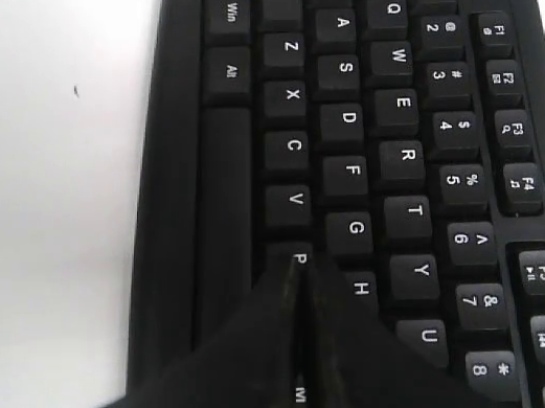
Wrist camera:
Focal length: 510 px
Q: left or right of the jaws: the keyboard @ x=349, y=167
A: Right
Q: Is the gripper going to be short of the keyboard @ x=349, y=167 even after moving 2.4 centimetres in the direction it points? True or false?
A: True
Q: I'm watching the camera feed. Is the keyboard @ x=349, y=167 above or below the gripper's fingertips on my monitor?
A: Above
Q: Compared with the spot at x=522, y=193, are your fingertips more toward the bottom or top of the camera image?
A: Bottom
